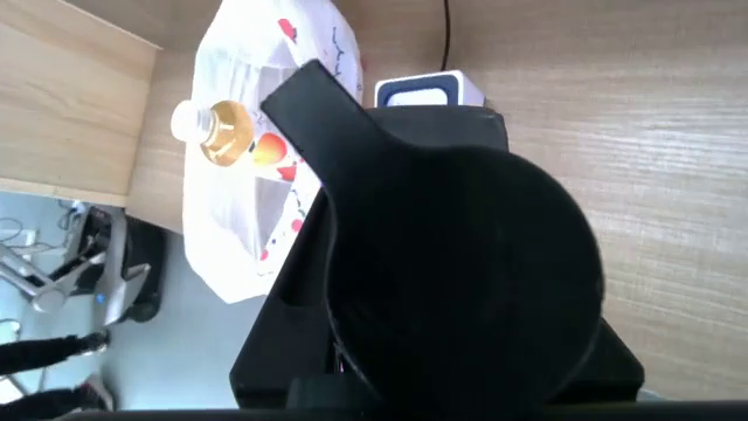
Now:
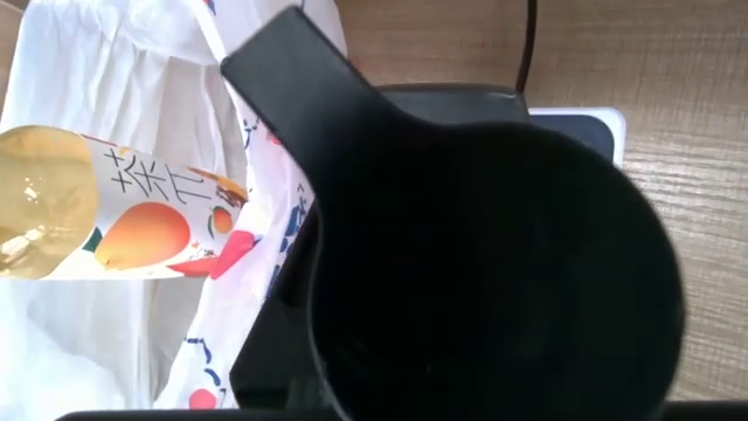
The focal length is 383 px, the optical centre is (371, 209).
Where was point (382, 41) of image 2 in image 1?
[377, 49]
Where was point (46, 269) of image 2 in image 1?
[236, 158]
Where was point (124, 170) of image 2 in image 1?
[259, 119]
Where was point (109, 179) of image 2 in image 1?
[255, 122]
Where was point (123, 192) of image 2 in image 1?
[260, 127]
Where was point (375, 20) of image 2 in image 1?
[373, 37]
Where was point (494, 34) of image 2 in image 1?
[431, 42]
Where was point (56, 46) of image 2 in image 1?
[211, 65]
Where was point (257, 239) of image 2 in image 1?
hidden
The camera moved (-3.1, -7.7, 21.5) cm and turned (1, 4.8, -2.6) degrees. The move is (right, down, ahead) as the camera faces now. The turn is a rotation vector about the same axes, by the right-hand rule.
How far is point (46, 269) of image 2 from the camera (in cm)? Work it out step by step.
In image 1: (236, 158)
Lens distortion: small
With the camera's turn undone = (236, 158) rotated by (-1, -4.8, 2.6) degrees = (202, 156)
Disparity in x = 202 - 46 = 156 px
Pixels from centre = 202 - 371 = -169 px
Depth = (focal length * move right - pixels from centre * move ahead) / disparity = (383 * (-3.1) - (-169) * 21.5) / 156 = (-1187.3 - (-3633.5)) / 156 = 2446.2 / 156 = 15.7 cm
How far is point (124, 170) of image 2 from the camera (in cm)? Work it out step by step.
In image 1: (259, 119)
Lens distortion: small
With the camera's turn undone = (259, 119) rotated by (-1, -4.8, 2.6) degrees = (228, 118)
Disparity in x = 228 - 124 = 104 px
Pixels from centre = 228 - 371 = -143 px
Depth = (focal length * move right - pixels from centre * move ahead) / disparity = (383 * (-3.1) - (-143) * 21.5) / 104 = (-1187.3 - (-3074.5)) / 104 = 1887.2 / 104 = 18.1 cm
